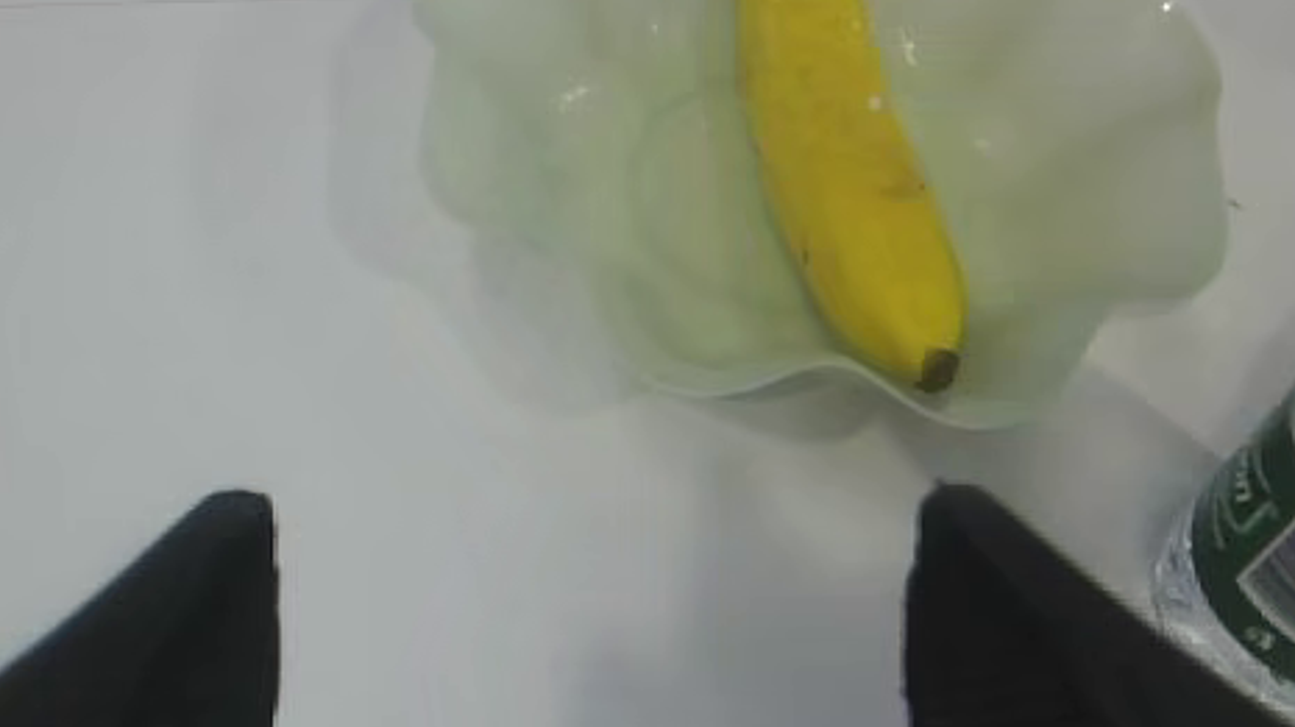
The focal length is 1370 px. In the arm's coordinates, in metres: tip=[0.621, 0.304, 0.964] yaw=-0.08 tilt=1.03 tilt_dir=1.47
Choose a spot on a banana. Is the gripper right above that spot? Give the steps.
Banana: at (834, 76)
Going straight down, the gripper lands: below the picture
Gap right in the picture ≈ 0.079 m
Gap up in the picture ≈ 0.226 m
Picture right, in the arm's axes = (cos(yaw), sin(yaw)) = (cos(-0.08), sin(-0.08)) = (0.997, -0.080)
Picture up, in the arm's axes = (-sin(yaw), cos(yaw)) = (0.080, 0.997)
Move = gap right · picture right + gap up · picture up = 0.079 · (0.997, -0.080) + 0.226 · (0.080, 0.997) = (0.097, 0.219) m
Goal = tip + move = (0.621, 0.304) + (0.097, 0.219) = (0.718, 0.523) m
Length of the move = √(0.097² + 0.219²) = 0.240 m
Lined up (within 0.02 m)? 0.240 ≥ 0.02, so no
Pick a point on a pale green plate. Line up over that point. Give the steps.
Pale green plate: at (569, 135)
Going straight down, the gripper lands: below the picture
Gap right in the picture ≈ 0.004 m
Gap up in the picture ≈ 0.226 m
Picture right, in the arm's axes = (cos(yaw), sin(yaw)) = (cos(-0.08), sin(-0.08)) = (0.997, -0.080)
Picture up, in the arm's axes = (-sin(yaw), cos(yaw)) = (0.080, 0.997)
Move = gap right · picture right + gap up · picture up = 0.004 · (0.997, -0.080) + 0.226 · (0.080, 0.997) = (0.022, 0.225) m
Goal = tip + move = (0.621, 0.304) + (0.022, 0.225) = (0.643, 0.529) m
Length of the move = √(0.022² + 0.225²) = 0.226 m
Lined up already (within 0.02 m)? 0.226 ≥ 0.02, so no
